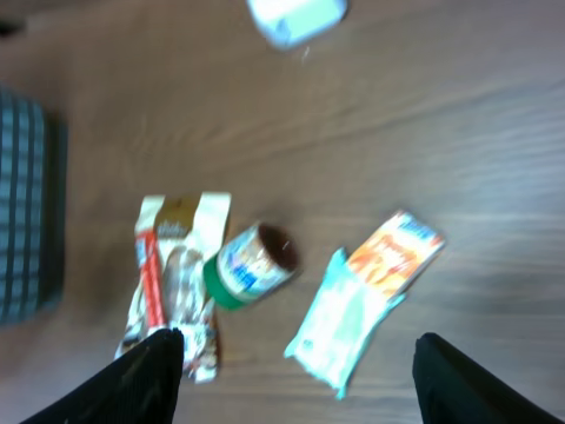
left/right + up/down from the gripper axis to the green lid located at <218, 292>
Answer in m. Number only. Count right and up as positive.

(-0.087, -0.173)

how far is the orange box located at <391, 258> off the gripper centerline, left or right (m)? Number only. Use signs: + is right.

0.081

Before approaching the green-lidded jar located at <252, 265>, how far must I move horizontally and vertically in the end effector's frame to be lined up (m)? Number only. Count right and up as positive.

(-0.049, -0.137)

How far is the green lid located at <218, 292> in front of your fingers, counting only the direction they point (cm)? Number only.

25.5

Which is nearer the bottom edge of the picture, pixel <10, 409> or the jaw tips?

pixel <10, 409>

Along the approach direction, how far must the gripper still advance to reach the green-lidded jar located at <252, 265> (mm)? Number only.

251

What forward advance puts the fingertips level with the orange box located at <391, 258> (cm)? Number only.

22.5

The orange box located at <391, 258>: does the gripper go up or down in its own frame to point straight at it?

down

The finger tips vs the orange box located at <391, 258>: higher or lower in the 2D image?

lower

